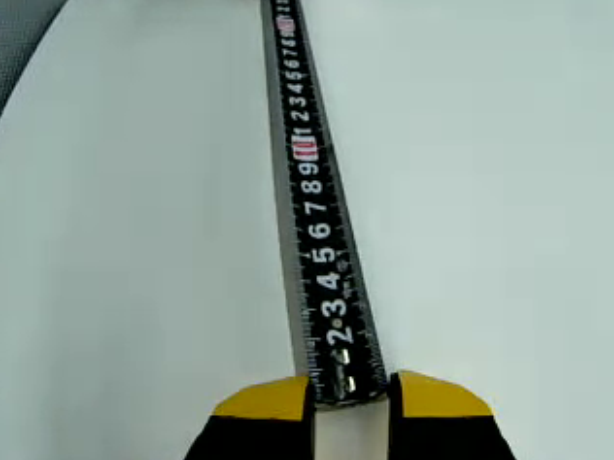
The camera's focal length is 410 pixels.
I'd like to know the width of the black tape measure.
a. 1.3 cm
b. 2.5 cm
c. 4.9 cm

b

